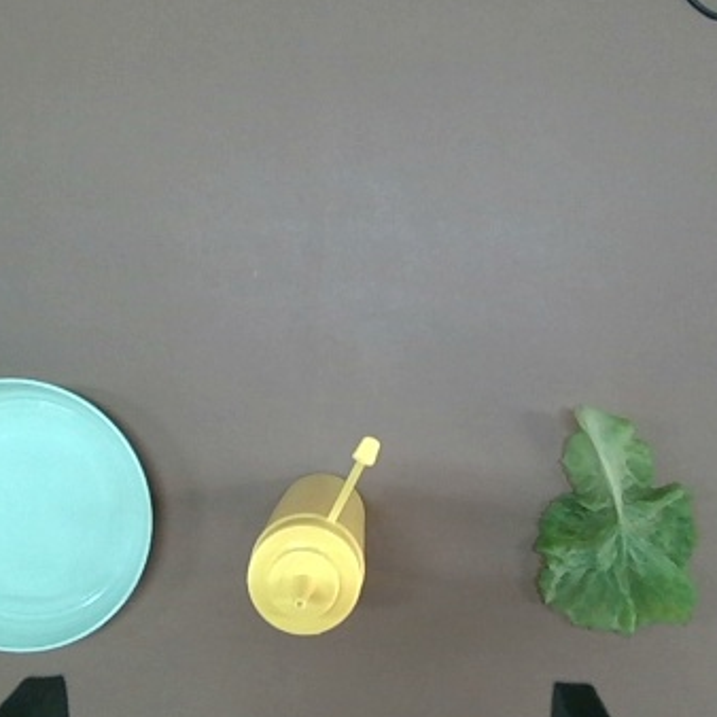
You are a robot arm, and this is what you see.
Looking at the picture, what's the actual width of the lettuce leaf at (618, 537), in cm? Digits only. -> 10.5
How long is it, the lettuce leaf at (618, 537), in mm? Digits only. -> 153
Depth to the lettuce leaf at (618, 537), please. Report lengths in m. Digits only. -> 0.574
